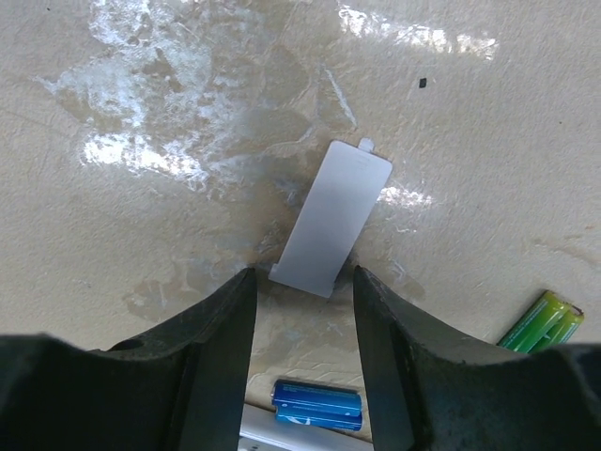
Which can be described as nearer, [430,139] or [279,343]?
[430,139]

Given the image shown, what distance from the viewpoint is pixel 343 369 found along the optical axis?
0.18m

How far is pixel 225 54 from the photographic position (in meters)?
0.12

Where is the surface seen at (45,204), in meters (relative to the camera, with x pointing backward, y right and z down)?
(-0.135, -0.097, -0.010)

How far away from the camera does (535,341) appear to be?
16.1cm

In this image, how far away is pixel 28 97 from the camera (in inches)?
4.66

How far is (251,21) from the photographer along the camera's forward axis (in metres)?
0.11

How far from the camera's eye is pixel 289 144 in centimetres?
12.8

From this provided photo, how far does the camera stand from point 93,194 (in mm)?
134

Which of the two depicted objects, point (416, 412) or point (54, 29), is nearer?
point (416, 412)

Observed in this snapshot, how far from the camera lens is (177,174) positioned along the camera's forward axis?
0.13 m

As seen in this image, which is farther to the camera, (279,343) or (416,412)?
(279,343)

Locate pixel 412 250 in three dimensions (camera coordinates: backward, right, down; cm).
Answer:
(-14.9, 4.2, 0.8)

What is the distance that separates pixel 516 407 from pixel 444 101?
108 millimetres

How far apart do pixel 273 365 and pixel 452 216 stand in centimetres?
10.4

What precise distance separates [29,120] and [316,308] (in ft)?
0.41

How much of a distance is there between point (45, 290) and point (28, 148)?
0.06 m
